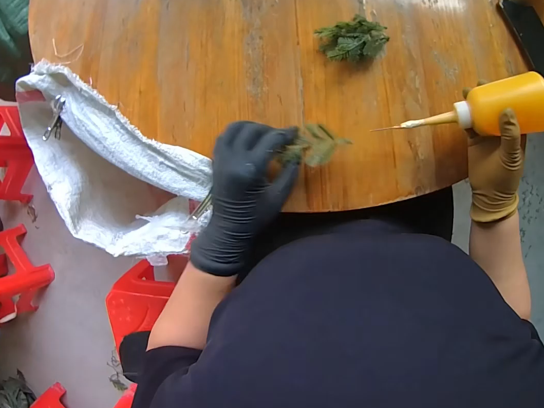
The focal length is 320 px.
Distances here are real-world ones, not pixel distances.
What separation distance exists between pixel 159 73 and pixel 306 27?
210mm

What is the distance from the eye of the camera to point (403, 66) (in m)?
0.355

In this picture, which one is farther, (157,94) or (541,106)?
(157,94)

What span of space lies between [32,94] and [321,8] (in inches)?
20.21

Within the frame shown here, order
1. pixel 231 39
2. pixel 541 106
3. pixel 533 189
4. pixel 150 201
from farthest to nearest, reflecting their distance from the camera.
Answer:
pixel 533 189 → pixel 150 201 → pixel 231 39 → pixel 541 106

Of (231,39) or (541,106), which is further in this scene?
(231,39)

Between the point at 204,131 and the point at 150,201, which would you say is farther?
the point at 150,201

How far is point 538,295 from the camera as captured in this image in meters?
1.151

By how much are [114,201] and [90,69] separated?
315 millimetres

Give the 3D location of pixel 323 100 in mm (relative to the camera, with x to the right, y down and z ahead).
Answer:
(64, -126, 372)

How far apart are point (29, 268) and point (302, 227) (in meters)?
1.517

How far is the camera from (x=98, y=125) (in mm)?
414

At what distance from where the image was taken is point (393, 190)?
37.2 centimetres

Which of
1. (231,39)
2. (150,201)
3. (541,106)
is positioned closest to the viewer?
(541,106)

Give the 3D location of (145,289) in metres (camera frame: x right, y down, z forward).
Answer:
(-0.321, 0.219, 0.740)

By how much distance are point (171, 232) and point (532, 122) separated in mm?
478

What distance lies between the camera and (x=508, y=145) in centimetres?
25.5

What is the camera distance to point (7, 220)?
140.7 cm

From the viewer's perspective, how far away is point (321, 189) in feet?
1.261

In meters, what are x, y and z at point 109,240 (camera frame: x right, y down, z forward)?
(-0.270, 0.063, 0.474)

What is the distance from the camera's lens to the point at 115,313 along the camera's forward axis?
733mm

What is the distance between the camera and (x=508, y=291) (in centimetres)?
30.6

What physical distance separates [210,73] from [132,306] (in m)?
0.611
